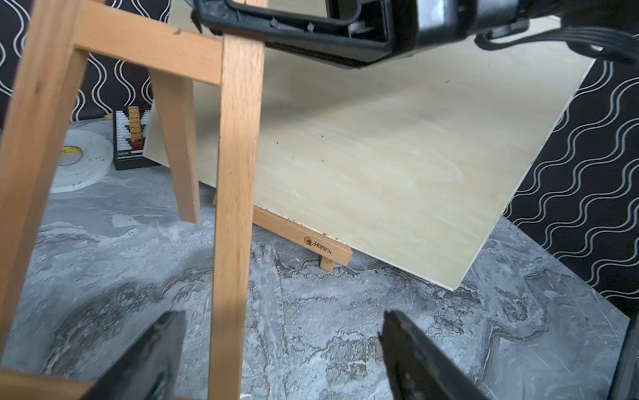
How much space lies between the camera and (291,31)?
0.117 m

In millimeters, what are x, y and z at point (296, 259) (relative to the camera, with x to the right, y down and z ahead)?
(-34, 76, 403)

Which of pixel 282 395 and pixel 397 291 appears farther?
pixel 397 291

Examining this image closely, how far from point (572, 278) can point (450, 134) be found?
421mm

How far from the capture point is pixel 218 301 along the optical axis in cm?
14.2

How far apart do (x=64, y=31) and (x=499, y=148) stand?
0.380 m

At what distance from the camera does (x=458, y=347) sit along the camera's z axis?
0.402m

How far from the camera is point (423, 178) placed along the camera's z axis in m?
0.346

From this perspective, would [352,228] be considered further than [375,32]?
Yes

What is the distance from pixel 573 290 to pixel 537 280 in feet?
0.209

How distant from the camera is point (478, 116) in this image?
1.044ft

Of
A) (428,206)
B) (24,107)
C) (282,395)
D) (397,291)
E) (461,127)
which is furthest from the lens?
(397,291)

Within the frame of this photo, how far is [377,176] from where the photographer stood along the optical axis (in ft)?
1.145

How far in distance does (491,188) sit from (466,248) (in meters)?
0.074

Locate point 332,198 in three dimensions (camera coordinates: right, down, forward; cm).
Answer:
(1.3, -0.3, 36.2)

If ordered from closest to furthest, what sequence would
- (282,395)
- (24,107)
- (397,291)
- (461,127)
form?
(24,107), (282,395), (461,127), (397,291)

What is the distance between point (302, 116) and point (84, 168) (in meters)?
0.325

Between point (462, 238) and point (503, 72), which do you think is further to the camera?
point (462, 238)

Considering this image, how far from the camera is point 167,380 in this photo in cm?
9.1

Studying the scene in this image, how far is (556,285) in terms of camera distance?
1.762 feet

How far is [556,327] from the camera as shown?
47.7cm

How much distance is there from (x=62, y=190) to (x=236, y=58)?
1.261 feet

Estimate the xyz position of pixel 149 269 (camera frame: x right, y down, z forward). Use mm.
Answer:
(-206, 78, 326)
